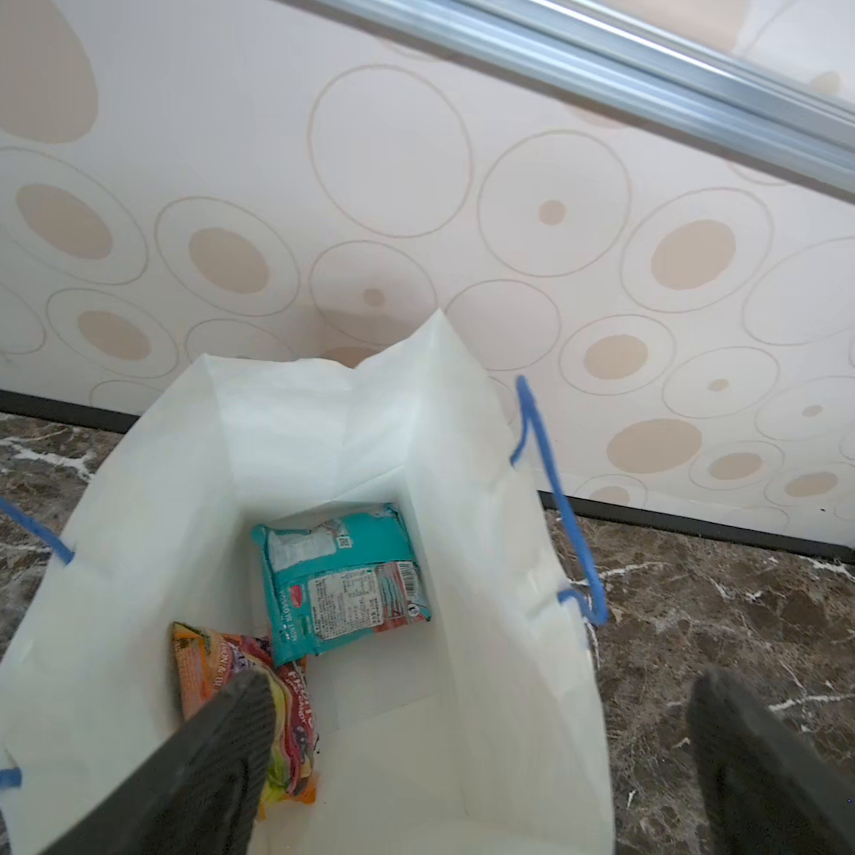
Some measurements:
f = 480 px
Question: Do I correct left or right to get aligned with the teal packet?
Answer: left

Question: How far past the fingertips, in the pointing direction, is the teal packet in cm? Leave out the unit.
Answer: 25.7

